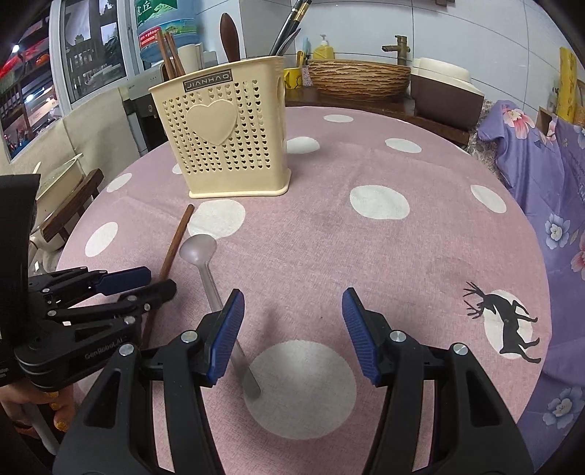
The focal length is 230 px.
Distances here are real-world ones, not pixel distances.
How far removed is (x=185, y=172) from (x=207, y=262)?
130mm

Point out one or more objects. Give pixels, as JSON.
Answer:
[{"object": "dark wooden handle", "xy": [230, 37]}]

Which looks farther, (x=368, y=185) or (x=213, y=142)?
(x=368, y=185)

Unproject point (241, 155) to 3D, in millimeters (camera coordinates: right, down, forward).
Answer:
(-55, -87, 228)

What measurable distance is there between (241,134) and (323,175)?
0.120 metres

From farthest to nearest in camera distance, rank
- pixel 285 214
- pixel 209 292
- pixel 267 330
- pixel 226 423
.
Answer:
pixel 285 214, pixel 209 292, pixel 267 330, pixel 226 423

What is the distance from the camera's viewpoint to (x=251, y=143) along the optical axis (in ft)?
0.706

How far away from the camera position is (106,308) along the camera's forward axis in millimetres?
93

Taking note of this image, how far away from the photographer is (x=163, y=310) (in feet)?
0.525

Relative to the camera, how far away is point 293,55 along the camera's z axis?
34.12 inches

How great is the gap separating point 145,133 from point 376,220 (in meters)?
1.069

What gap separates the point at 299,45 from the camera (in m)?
0.832

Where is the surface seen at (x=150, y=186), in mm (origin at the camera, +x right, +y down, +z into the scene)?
(-242, -85, 320)

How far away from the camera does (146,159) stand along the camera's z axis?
423 millimetres

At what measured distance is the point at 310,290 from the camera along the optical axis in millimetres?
168

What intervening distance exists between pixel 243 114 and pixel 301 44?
41.91 inches

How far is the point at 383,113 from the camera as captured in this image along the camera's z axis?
545mm
